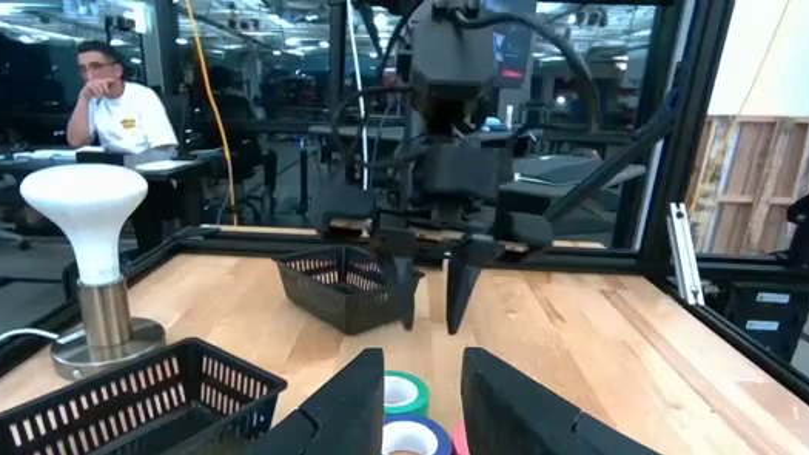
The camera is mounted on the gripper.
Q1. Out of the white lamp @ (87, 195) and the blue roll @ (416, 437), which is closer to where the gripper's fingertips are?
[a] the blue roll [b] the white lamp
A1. [a]

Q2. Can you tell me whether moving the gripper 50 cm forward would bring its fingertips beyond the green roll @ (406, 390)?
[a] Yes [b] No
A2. [a]

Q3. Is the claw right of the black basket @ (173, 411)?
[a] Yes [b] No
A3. [a]

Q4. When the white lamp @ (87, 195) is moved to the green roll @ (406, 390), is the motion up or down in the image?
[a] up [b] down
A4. [b]

